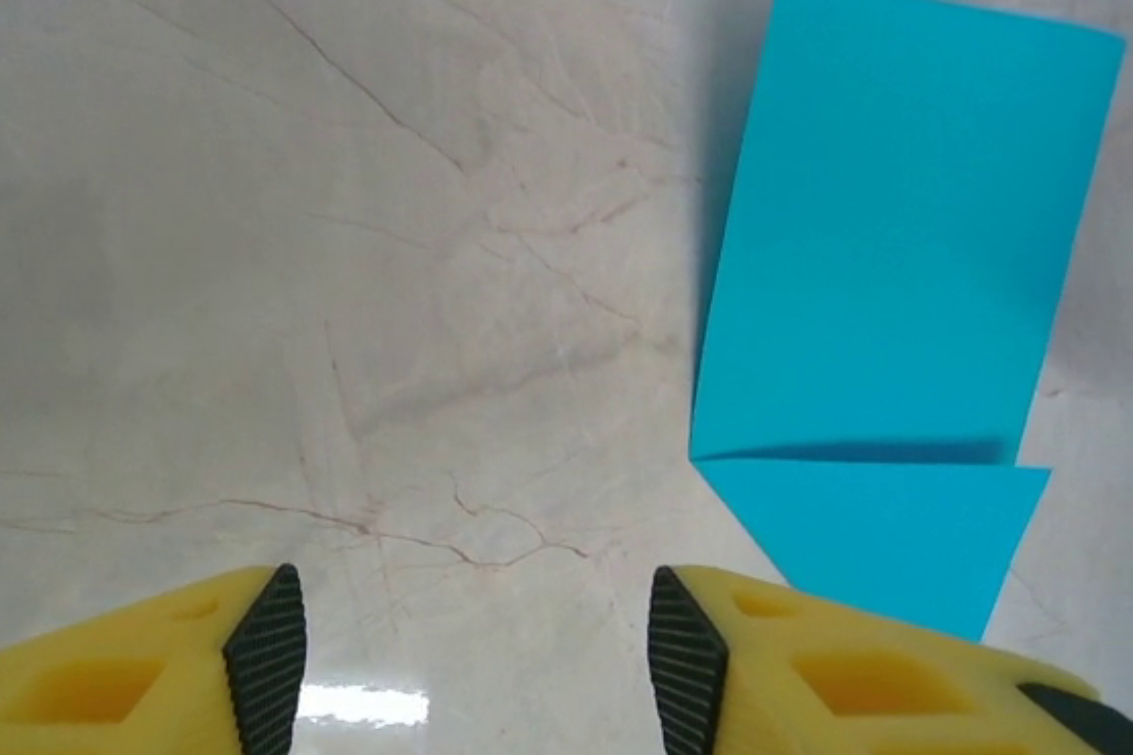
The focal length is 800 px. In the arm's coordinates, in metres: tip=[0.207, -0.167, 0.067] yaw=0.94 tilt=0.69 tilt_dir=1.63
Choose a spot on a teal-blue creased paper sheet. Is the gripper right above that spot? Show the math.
Teal-blue creased paper sheet: at (921, 139)
Where the gripper would land: (309, 503)
Error right in the picture ≈ 0.135 m
Error up in the picture ≈ 0.069 m
Picture right, in the arm's axes = (cos(yaw), sin(yaw)) = (cos(0.94), sin(0.94)) = (0.590, 0.808)
Picture up, in the arm's axes = (-sin(yaw), cos(yaw)) = (-0.808, 0.590)
Move = error right × picture right + error up × picture up = 0.135 × (0.590, 0.808) + 0.069 × (-0.808, 0.590) = (0.024, 0.150) m
Goal = tip + move = (0.207, -0.167) + (0.024, 0.150) = (0.231, -0.017) m
Length of the move = √(0.024² + 0.150²) = 0.152 m
Lined up (within 0.02 m)? 0.152 ≥ 0.02, so no
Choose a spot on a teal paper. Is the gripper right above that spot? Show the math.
Teal paper: at (899, 541)
Where the gripper would land: (309, 503)
Error right in the picture ≈ 0.147 m
Error up in the picture ≈ -0.029 m
Picture right, in the arm's axes = (cos(yaw), sin(yaw)) = (cos(0.94), sin(0.94)) = (0.590, 0.808)
Picture up, in the arm's axes = (-sin(yaw), cos(yaw)) = (-0.808, 0.590)
Move = error right × picture right + error up × picture up = 0.147 × (0.590, 0.808) + (-0.029) × (-0.808, 0.590) = (0.110, 0.102) m
Goal = tip + move = (0.207, -0.167) + (0.110, 0.102) = (0.317, -0.065) m
Length of the move = √(0.110² + 0.102²) = 0.150 m
Lined up (within 0.02 m)? 0.150 ≥ 0.02, so no
